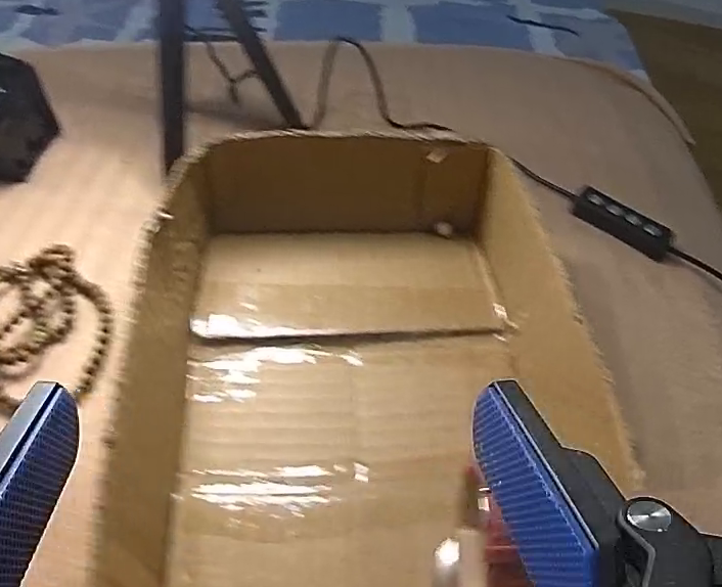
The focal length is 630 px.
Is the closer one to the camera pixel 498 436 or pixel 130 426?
pixel 498 436

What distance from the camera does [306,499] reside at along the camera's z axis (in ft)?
0.81

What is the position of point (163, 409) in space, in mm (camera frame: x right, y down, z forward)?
(-80, 49, 246)

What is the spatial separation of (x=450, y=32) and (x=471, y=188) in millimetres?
321

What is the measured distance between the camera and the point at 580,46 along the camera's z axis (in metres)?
0.58

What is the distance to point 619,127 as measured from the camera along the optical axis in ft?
1.53

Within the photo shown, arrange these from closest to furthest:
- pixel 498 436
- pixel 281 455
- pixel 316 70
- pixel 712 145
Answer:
pixel 498 436 → pixel 281 455 → pixel 316 70 → pixel 712 145

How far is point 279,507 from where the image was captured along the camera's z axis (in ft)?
0.80

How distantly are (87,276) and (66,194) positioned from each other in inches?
3.37

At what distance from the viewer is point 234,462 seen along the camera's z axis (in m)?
0.26

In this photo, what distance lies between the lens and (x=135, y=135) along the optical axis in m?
0.43

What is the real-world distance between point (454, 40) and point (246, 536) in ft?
1.65

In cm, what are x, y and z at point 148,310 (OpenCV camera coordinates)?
(-8.7, 0.8, 25.1)

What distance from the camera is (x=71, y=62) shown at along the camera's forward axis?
0.51 m

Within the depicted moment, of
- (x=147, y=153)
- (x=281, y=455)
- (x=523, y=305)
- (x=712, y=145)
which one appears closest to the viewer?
(x=281, y=455)

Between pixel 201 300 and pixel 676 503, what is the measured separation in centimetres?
25.3

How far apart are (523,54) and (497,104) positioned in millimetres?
104

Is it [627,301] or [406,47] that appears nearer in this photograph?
[627,301]

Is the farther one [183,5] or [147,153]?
[147,153]

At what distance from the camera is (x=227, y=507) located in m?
0.24

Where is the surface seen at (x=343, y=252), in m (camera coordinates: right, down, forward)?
(-0.010, -0.023, 0.345)

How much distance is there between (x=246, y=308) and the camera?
0.31 metres

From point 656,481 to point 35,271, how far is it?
0.35 m
